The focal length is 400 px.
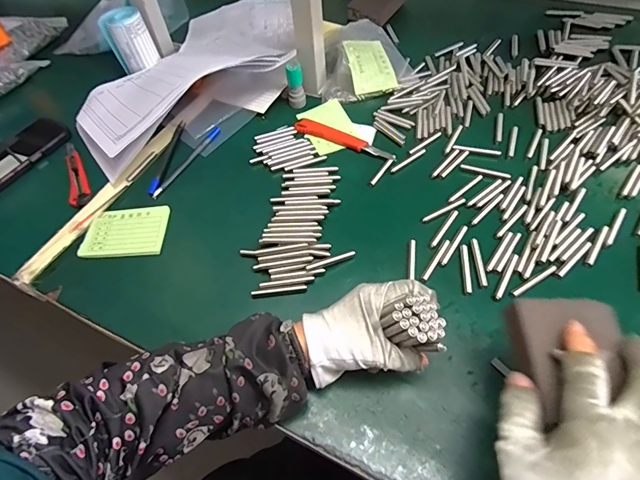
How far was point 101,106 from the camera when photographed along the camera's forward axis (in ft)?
1.92

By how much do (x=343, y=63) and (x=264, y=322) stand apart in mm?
437

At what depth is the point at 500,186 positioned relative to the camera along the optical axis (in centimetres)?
48.4

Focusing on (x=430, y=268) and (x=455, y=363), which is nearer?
(x=455, y=363)

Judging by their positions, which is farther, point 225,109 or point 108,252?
point 225,109

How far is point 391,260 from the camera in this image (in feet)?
1.44

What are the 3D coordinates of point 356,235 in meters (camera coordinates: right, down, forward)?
(0.042, -0.006, 0.459)

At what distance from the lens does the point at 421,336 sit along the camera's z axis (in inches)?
12.00

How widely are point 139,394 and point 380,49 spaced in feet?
1.89

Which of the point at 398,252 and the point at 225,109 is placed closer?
the point at 398,252

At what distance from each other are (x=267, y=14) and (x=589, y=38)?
540 mm

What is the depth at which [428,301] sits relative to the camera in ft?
1.07

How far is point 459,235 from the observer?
445 millimetres

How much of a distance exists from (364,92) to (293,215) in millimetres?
251

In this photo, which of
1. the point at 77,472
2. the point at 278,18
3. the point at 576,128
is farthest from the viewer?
the point at 278,18

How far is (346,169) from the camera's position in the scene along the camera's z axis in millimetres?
523

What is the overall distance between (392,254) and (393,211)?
6.0 centimetres

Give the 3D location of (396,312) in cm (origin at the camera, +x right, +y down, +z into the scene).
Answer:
(5.9, 5.6, 31.1)

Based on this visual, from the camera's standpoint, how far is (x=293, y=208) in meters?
0.48

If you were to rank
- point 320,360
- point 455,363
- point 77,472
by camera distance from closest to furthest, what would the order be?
point 77,472 → point 320,360 → point 455,363

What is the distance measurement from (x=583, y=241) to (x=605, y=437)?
10.27 inches

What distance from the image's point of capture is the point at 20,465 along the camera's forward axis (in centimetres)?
23.8

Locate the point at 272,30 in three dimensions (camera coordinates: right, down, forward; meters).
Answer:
(-0.081, -0.356, 0.677)
